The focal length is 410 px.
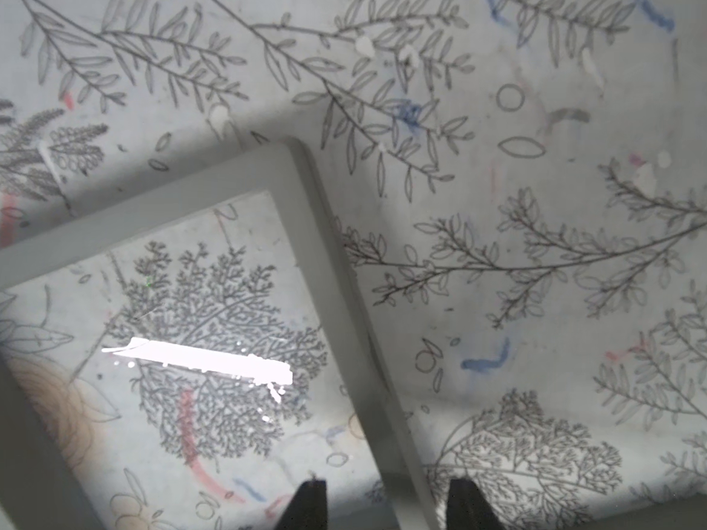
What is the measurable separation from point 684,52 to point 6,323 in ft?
0.61

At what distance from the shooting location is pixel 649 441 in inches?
4.46

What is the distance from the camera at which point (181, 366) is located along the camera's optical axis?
11.9cm

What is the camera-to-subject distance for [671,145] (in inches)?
3.72

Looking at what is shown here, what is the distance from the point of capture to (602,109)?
0.309 feet

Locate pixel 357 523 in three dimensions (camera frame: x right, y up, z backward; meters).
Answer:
(0.002, -0.073, -0.122)

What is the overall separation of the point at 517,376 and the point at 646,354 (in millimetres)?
36

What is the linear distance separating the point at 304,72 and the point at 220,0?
0.02m

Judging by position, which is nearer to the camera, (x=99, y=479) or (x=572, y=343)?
(x=572, y=343)

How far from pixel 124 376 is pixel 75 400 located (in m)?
0.02

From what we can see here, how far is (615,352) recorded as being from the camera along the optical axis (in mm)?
108

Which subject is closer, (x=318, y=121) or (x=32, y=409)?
(x=318, y=121)

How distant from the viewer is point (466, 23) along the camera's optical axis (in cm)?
9.2

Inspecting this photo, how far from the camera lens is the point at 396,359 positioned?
11.3cm

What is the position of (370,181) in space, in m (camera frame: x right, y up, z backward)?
(0.005, 0.020, -0.103)

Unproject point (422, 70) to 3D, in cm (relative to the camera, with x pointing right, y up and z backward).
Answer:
(1.7, 4.3, -9.6)

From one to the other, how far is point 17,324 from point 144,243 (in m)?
0.04

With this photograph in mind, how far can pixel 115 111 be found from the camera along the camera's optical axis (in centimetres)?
10.4

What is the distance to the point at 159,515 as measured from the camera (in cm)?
13.3

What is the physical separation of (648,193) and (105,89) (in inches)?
5.35

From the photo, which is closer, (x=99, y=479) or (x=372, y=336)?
(x=372, y=336)
